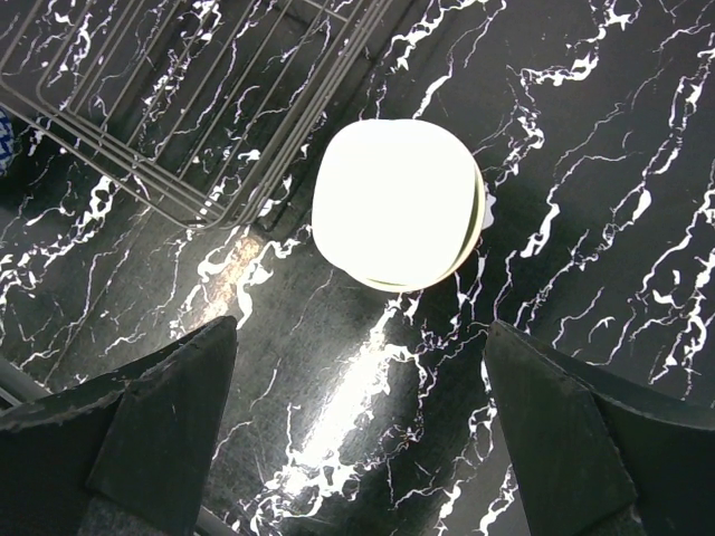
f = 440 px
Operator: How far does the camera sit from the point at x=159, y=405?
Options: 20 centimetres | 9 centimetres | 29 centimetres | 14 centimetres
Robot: 9 centimetres
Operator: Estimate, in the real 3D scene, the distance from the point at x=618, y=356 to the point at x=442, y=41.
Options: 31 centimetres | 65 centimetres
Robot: 31 centimetres
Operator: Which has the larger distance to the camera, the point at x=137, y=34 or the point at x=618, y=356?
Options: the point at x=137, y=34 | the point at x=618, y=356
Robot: the point at x=137, y=34
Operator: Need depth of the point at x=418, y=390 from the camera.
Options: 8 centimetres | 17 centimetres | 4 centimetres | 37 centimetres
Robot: 37 centimetres
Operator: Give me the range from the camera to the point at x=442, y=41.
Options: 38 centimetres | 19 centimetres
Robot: 38 centimetres
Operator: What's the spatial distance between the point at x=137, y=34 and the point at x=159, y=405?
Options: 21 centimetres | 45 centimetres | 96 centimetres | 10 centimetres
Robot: 45 centimetres
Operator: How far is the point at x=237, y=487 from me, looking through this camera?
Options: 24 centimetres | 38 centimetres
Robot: 38 centimetres
